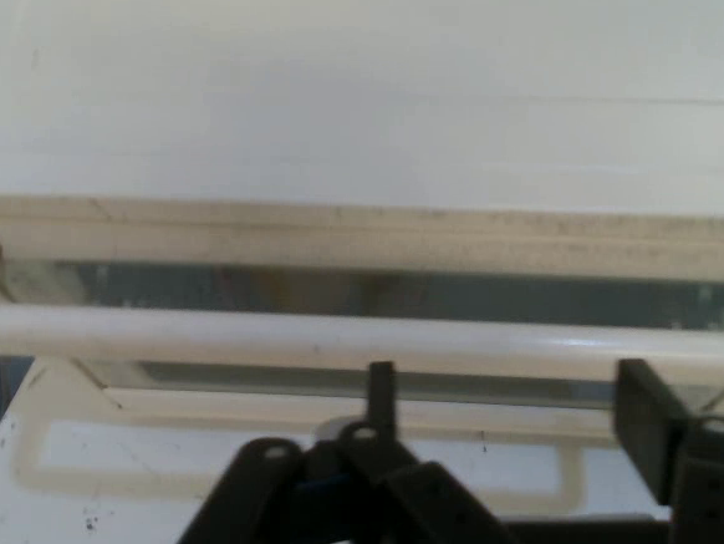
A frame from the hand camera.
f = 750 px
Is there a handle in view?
Yes
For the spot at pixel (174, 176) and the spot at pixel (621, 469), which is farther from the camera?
Between the spot at pixel (174, 176) and the spot at pixel (621, 469), the one lying at greater depth is the spot at pixel (621, 469).
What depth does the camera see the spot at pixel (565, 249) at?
In camera coordinates, the spot at pixel (565, 249) has a depth of 32.6 cm.
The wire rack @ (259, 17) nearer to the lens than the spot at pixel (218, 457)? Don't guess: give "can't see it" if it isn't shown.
can't see it
